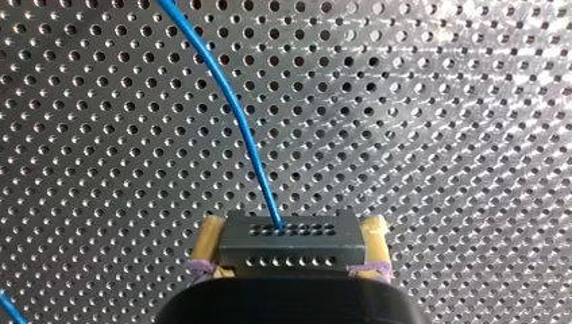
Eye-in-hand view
The surface at x=55, y=213 appears at a camera distance of 380 millimetres.
The surface at x=448, y=139 appears at a camera distance of 349 millimetres.
The surface at x=557, y=31 appears at a camera distance of 317 millimetres.
The surface at x=529, y=186 appears at a camera distance of 364 millimetres.
